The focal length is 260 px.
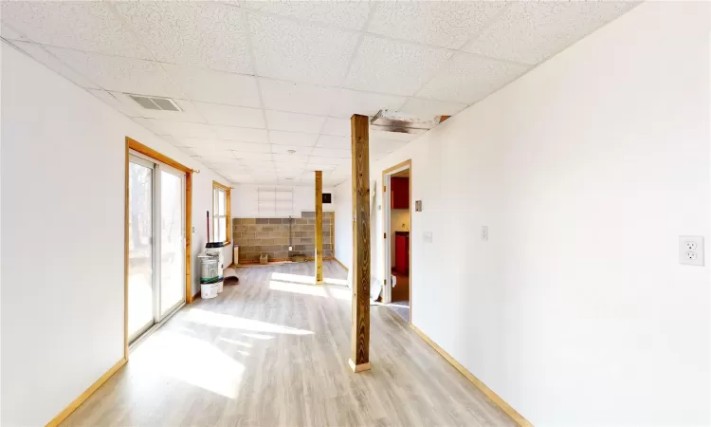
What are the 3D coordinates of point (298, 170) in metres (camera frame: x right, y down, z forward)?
(-1.14, -0.86, 5.25)

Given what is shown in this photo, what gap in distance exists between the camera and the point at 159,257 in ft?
10.7

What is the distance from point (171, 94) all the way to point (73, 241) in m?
1.23

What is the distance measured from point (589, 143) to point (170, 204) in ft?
14.4

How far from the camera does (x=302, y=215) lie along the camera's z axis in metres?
8.00

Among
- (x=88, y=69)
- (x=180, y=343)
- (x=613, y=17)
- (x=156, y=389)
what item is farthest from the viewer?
(x=180, y=343)

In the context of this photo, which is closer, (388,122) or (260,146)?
(388,122)

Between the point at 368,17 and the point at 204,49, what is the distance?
914 mm

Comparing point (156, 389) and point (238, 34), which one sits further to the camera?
point (156, 389)

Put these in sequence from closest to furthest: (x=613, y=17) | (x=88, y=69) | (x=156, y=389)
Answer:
(x=613, y=17) < (x=88, y=69) < (x=156, y=389)

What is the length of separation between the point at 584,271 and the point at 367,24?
1.70 metres

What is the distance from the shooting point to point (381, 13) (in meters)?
1.20

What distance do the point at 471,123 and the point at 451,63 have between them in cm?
79

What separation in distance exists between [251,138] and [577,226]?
3049 millimetres

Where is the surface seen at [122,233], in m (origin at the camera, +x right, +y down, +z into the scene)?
(-2.10, 0.18, 2.38)

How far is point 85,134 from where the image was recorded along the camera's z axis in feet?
6.37

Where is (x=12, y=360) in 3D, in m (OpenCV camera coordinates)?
(-1.85, 0.79, 1.42)

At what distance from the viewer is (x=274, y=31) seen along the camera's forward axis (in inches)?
51.6

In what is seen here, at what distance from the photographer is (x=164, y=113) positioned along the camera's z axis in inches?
91.4

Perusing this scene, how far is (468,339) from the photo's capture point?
89.6 inches

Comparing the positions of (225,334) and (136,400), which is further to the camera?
(225,334)

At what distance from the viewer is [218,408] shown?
1.85 meters

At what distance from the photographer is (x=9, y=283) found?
1.41 meters
